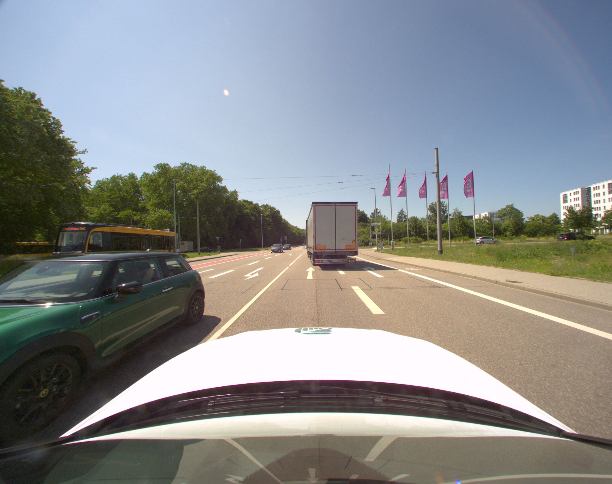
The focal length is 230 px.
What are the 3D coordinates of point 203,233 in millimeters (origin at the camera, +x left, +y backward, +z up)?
(26648, -56905, 1662)

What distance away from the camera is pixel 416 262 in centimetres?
1511

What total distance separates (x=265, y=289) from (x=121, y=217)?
73.7m

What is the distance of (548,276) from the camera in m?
8.02

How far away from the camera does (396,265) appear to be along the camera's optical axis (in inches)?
574

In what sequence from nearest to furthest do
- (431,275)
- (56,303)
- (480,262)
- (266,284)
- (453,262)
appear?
(56,303), (266,284), (431,275), (480,262), (453,262)

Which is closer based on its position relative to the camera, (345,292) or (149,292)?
(149,292)

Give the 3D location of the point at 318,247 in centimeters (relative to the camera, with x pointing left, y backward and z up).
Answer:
(-43, -1234, -34)

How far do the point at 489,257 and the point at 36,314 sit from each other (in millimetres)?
17313

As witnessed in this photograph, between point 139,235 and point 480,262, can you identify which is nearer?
point 480,262

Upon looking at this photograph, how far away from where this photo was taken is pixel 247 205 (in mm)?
77405

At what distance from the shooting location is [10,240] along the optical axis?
2547 cm

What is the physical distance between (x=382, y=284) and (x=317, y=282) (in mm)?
2315

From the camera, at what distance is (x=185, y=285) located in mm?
4042

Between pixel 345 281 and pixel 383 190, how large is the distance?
27213 millimetres

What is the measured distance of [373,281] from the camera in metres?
8.65

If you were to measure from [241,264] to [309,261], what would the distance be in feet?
17.2

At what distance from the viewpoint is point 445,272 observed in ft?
34.6

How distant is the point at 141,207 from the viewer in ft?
217

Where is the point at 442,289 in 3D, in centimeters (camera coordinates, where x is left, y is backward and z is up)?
(-405, -700, -147)

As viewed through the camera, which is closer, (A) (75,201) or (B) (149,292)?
(B) (149,292)

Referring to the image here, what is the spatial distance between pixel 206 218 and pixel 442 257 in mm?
54976

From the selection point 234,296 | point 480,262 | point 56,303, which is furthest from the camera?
point 480,262
